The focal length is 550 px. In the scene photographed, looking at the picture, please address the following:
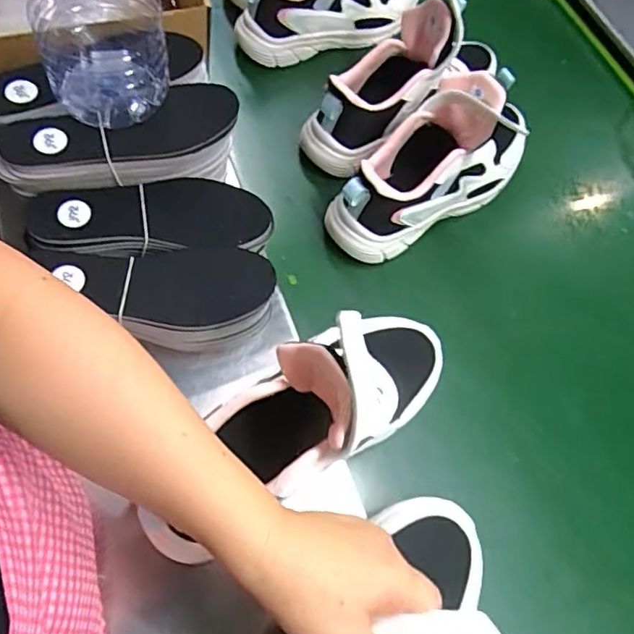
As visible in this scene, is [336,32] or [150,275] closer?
[150,275]

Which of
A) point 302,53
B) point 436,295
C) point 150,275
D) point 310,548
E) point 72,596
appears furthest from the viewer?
point 302,53

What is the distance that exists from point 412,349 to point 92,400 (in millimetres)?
283

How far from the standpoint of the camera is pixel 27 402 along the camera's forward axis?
0.260 m

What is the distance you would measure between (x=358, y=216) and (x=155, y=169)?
196mm

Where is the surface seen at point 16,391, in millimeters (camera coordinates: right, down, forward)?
(-143, 34, 257)

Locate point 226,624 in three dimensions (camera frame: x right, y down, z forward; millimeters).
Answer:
(-79, 254, 490)

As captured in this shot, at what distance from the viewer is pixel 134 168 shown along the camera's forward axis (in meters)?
0.466

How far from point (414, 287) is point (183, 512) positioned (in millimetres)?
367

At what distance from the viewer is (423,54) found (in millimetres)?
579

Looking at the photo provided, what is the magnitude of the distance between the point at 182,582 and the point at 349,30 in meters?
0.640

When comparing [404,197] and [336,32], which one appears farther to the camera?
[336,32]

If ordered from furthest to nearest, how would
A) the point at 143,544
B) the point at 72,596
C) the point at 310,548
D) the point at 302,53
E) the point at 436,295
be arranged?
the point at 302,53, the point at 436,295, the point at 143,544, the point at 72,596, the point at 310,548

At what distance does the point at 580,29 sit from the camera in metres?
0.773

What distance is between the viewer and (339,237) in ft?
1.836

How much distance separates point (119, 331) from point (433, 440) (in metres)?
0.339

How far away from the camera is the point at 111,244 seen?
0.461m

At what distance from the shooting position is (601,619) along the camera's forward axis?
0.491 m

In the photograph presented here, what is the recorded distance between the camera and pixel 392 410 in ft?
1.443

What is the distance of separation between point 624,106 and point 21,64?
742 mm

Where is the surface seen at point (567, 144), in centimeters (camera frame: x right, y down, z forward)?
(32.2, -22.7, 72.5)

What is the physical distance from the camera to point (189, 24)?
506 mm
